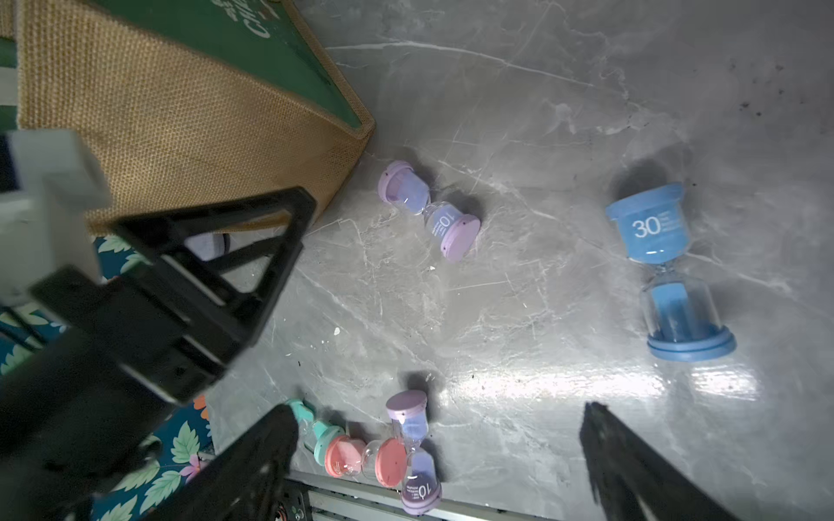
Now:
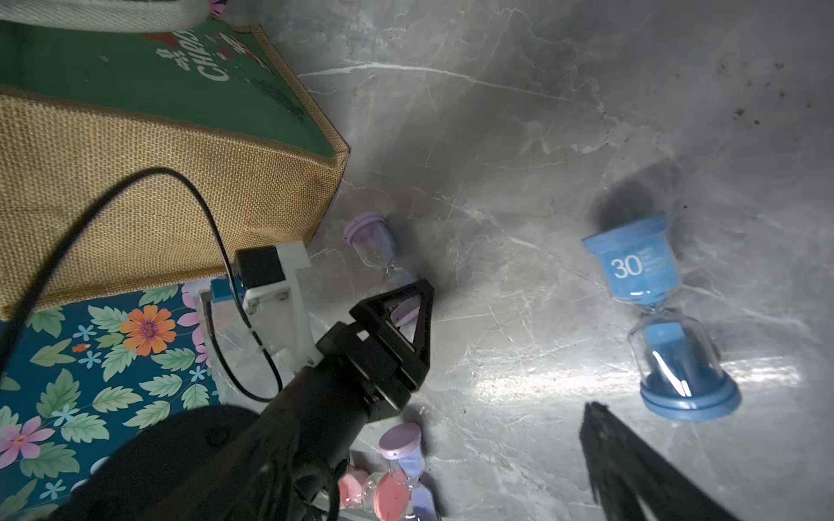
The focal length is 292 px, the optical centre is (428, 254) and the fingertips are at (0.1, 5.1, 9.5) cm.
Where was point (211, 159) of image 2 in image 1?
[253, 109]
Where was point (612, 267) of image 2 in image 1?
[633, 228]
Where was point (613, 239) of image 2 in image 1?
[635, 203]
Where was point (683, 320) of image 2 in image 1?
[687, 280]
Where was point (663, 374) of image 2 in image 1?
[668, 325]
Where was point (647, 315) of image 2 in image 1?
[655, 277]
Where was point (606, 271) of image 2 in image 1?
[625, 234]
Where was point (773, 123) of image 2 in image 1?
[772, 115]
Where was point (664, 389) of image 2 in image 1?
[668, 337]
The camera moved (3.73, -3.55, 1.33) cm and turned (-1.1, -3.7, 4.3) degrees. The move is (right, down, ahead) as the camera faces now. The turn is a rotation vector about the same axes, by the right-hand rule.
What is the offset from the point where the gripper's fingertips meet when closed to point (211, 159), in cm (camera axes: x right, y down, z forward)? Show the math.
Same point in image 1: (253, 109)
Lens distortion: small
Without the rotation = (253, 109) rotated by (1.1, 3.7, -4.3) degrees = (266, 120)
Shift in x = 266 − 211 = 55 px
Pixels from centre = 266 − 428 = -162 px
Depth = (focal length × move right − pixels from centre × move ahead) ÷ shift = (292 × 3.73 − (-162) × 1.33) ÷ 55 = (1089.16 − (-215.46)) ÷ 55 = 1304.62 ÷ 55 = 23.7 cm
Right of the camera ≈ -17.8 cm
Down from the camera ≈ -7.1 cm
From the fingertips = (right, down, depth) − fingertips = (-17.8, -7.1, 23.7) − (0.1, 5.1, 9.5) = (-17.9, -12.2, 14.2) cm
Between the fingers? no
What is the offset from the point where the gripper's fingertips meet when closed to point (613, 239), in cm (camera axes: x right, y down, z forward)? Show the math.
Same point in image 1: (635, 203)
Lens distortion: small
Without the rotation = (635, 203) rotated by (1.1, 3.7, -4.3) degrees = (661, 178)
Shift in y = 178 − 239 = -61 px
Pixels from centre = 178 − 254 = -76 px
Depth = (focal length × move down − pixels from centre × move ahead) ÷ shift = (292 × (-3.55) − (-76) × 1.33) ÷ (-61) = (-1036.6 − (-101.08)) ÷ (-61) = -935.52 ÷ (-61) = 15.3 cm
Right of the camera = (x − centre x) × depth ÷ focal length = (613 − 428) × 15.3 ÷ 292 = 9.7 cm
Down from the camera = (y − centre y) × depth ÷ focal length = (239 − 254) × 15.3 ÷ 292 = -0.8 cm
From the fingertips = (right, down, depth) − fingertips = (9.7, -0.8, 15.3) − (0.1, 5.1, 9.5) = (9.6, -5.9, 5.8) cm
Between the fingers? no
